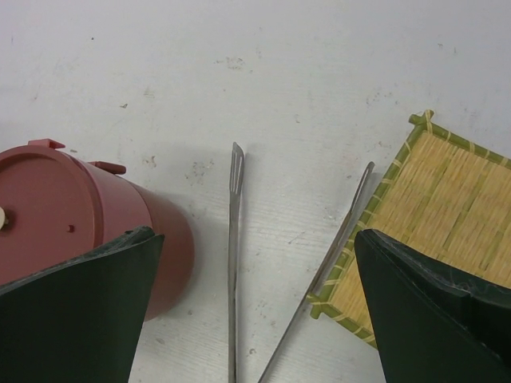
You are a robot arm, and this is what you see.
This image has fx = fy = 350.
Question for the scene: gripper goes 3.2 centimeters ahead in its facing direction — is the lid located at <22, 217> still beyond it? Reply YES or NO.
YES

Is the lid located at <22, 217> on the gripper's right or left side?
left

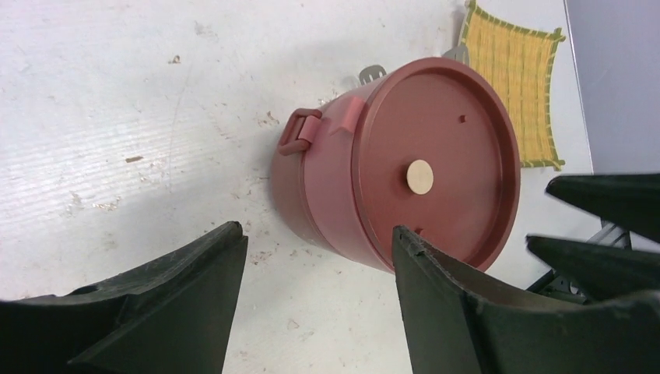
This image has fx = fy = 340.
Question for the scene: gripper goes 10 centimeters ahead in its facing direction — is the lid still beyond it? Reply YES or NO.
NO

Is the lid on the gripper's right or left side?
right

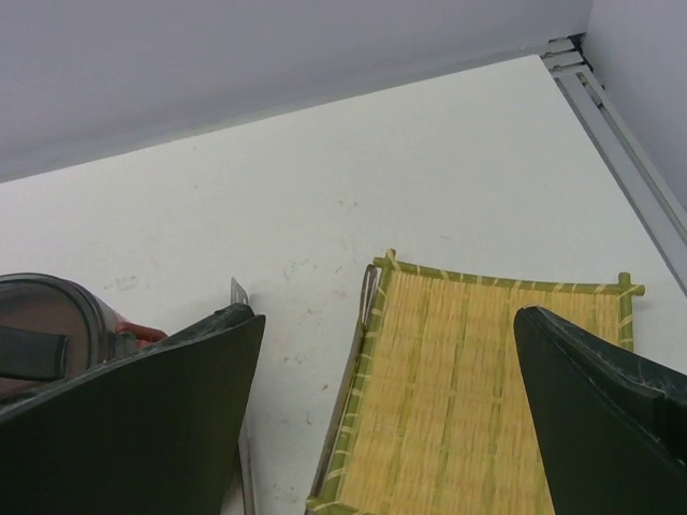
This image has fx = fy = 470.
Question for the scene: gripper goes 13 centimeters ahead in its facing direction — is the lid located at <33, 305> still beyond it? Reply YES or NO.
NO

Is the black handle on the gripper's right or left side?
left

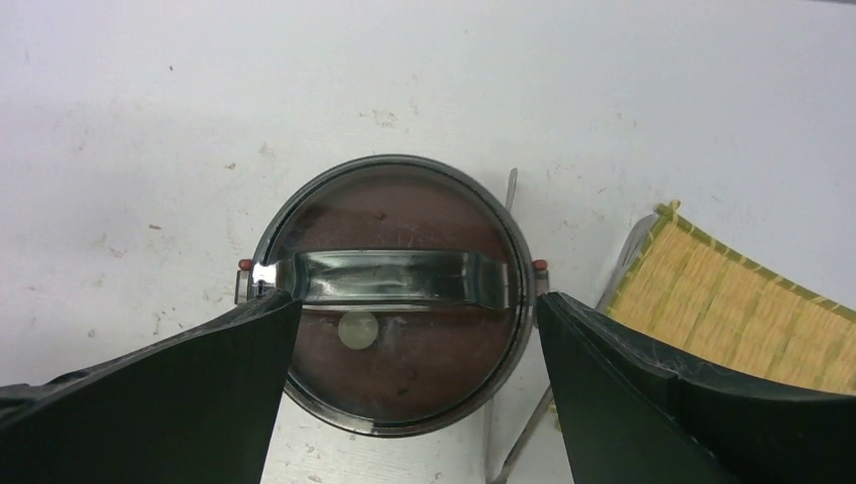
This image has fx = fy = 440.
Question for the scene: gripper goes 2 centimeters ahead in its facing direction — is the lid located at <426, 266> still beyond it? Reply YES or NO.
YES

